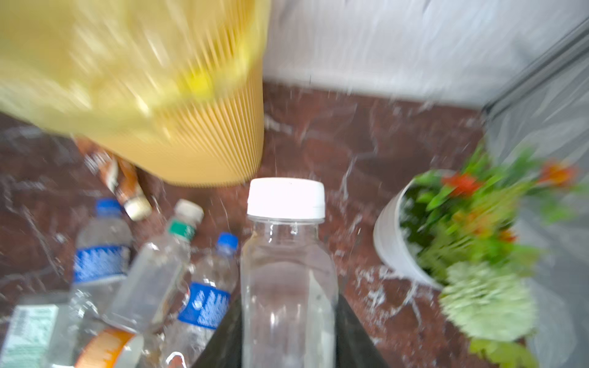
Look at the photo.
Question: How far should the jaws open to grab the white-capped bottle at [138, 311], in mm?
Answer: 65 millimetres

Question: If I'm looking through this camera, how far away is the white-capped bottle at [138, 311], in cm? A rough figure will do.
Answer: 26 centimetres

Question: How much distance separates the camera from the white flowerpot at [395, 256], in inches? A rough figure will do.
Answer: 10 inches

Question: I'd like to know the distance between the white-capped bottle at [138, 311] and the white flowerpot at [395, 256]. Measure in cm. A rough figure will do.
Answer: 32 centimetres

